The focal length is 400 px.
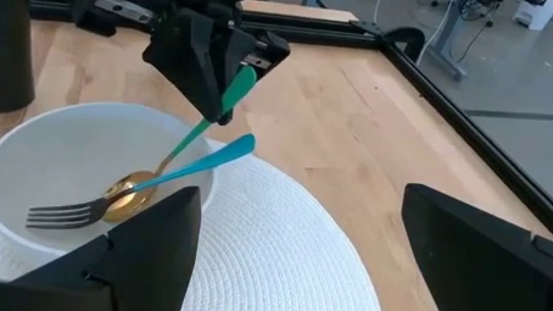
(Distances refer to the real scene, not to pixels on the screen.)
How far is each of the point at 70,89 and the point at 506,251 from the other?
46.1cm

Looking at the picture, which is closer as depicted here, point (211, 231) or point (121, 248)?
point (121, 248)

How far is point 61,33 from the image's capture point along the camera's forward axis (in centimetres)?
52.0

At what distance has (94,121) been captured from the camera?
0.308 m

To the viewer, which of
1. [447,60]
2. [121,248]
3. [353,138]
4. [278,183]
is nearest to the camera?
[121,248]

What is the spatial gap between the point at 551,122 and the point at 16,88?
3.057m

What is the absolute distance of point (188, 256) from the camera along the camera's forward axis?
94 mm

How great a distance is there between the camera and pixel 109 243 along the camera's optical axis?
0.070 m

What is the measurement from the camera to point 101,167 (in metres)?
0.326

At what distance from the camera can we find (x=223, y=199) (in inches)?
14.14

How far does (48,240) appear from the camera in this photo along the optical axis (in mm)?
275

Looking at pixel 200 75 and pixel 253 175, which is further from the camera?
pixel 253 175

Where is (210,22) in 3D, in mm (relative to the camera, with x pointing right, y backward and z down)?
(-49, -284, -98)

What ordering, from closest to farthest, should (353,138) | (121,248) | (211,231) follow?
(121,248)
(211,231)
(353,138)

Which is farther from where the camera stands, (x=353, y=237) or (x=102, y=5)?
(x=353, y=237)

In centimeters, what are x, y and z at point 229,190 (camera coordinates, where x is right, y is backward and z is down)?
(-4.4, -36.8, 3.3)

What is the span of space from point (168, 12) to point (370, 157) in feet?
0.932

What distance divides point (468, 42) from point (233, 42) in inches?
143.37

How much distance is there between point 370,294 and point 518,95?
10.048 ft

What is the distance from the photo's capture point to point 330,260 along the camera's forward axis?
0.335 m

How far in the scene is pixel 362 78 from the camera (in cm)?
61.5

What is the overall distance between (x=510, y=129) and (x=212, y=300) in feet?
8.582

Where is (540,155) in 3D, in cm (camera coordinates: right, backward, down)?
(148.3, -226.3, -0.2)
